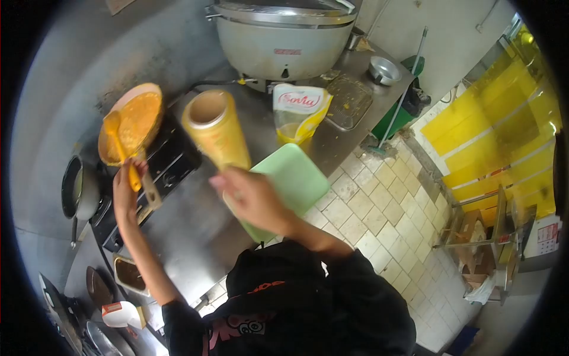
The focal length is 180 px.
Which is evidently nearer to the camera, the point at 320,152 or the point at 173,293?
the point at 173,293

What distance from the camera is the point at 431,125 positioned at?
4.440 ft

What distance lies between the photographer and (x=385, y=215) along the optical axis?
4.775 ft

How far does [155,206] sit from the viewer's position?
32.6 cm

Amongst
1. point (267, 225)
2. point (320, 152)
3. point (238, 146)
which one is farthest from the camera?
point (320, 152)

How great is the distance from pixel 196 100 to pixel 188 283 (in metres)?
0.590

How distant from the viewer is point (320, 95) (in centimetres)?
42.6

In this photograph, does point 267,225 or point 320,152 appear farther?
point 320,152

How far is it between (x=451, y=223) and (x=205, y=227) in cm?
238.2

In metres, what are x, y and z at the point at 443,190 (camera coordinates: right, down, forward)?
(1.825, 0.190, 1.571)

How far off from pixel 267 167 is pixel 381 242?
136.9 cm

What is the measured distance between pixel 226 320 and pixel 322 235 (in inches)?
8.61

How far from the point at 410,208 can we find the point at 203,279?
5.894ft

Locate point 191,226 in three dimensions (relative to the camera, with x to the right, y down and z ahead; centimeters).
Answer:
(-35.6, 18.9, 57.7)

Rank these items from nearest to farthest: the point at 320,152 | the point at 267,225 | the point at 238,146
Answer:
1. the point at 267,225
2. the point at 238,146
3. the point at 320,152

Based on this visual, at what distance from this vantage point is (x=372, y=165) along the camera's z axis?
1.566m

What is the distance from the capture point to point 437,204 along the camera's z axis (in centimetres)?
151.5

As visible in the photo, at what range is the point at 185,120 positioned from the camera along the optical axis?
12.21 inches

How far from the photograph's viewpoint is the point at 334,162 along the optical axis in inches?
25.33

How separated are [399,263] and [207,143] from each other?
1.793 m

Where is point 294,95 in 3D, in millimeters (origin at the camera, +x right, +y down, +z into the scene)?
(14, -201, 436)

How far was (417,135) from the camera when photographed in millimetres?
1775
